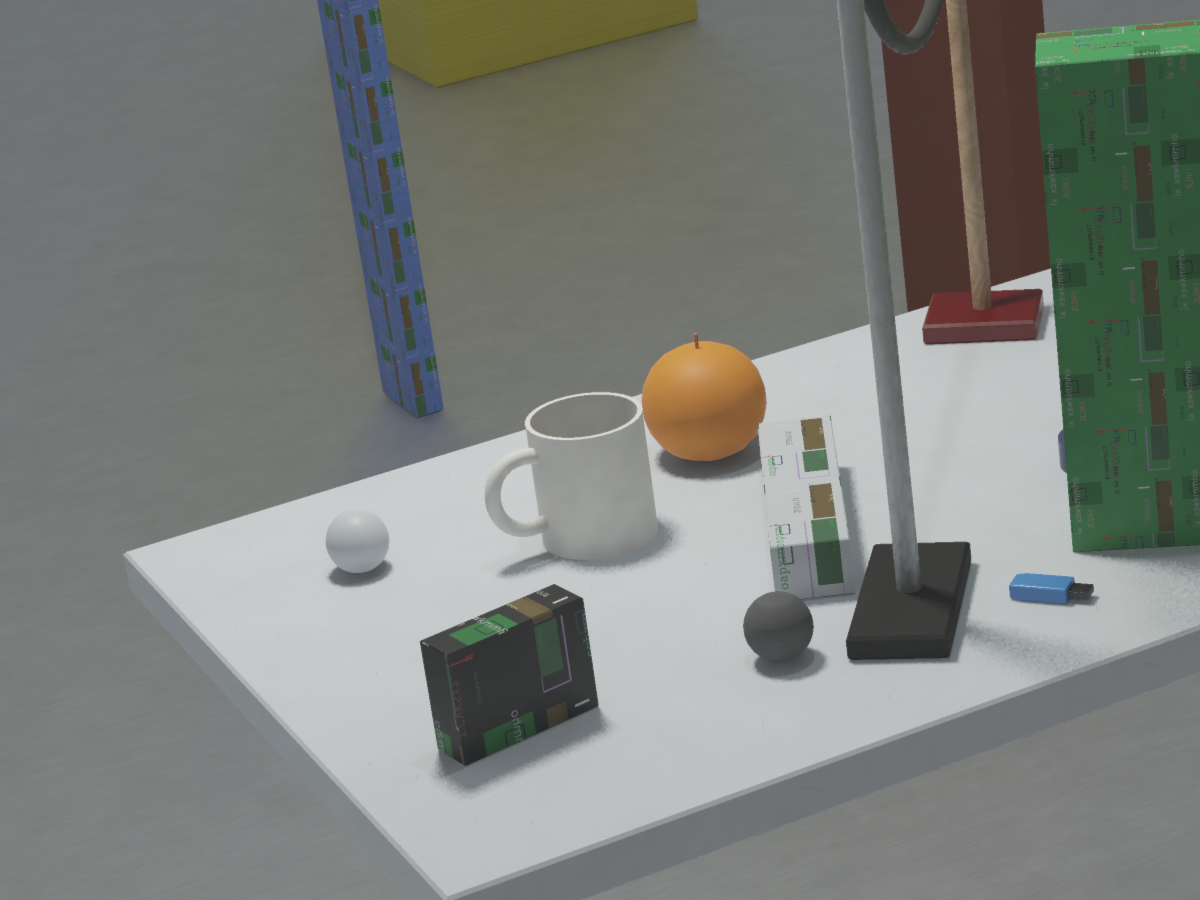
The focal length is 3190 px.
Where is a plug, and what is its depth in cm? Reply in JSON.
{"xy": [1048, 588], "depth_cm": 182.0}
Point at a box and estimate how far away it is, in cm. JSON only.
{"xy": [805, 508], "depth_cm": 189.9}
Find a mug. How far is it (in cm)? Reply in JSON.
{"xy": [583, 477], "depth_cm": 193.5}
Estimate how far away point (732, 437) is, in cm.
204.1
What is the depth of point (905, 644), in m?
1.778
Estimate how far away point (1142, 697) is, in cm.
295.2
